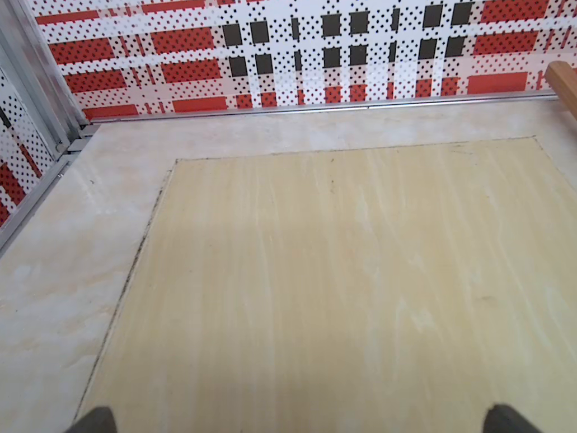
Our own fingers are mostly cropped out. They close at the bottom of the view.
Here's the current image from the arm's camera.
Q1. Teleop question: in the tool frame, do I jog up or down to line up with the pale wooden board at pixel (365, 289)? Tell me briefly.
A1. You'd move down.

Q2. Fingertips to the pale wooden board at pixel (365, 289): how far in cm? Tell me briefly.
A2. That's about 14.4 cm.

